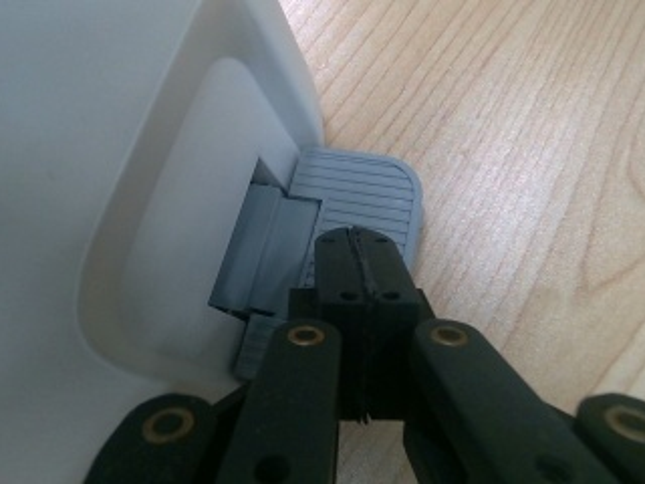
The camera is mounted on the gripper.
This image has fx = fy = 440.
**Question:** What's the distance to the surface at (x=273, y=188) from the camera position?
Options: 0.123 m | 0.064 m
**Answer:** 0.123 m

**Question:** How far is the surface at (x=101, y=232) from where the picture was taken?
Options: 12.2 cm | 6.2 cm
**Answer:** 6.2 cm

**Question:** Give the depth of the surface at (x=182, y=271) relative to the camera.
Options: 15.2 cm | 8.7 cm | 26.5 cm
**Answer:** 8.7 cm

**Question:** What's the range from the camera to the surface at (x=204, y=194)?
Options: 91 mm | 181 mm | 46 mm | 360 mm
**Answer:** 91 mm

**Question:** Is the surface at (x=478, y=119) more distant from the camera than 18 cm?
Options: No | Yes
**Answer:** No

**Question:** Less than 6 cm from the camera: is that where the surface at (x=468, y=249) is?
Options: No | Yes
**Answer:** No

